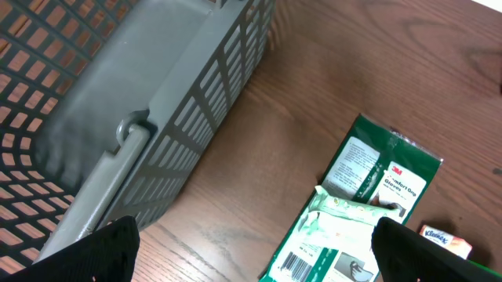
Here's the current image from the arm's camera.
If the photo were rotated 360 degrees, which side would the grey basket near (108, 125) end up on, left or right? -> Left.
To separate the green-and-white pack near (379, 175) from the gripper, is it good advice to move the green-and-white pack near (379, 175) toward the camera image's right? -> Yes.
